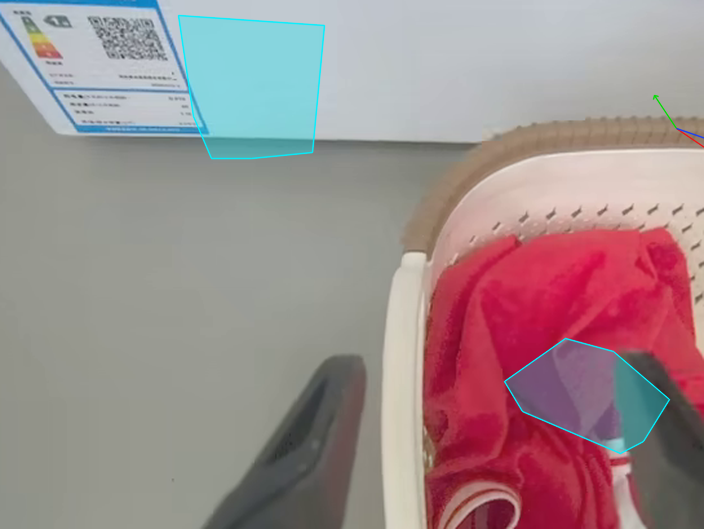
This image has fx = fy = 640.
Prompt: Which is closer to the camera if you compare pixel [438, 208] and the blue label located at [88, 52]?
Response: pixel [438, 208]

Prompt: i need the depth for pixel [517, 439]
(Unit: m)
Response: approx. 0.252 m

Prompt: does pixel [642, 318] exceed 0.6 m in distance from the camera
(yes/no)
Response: no

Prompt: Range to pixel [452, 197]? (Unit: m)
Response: approx. 0.229 m

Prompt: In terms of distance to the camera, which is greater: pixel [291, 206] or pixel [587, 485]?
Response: pixel [291, 206]

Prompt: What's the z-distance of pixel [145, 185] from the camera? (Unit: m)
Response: approx. 0.397 m

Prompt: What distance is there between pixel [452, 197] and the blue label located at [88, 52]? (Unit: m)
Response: approx. 0.181 m

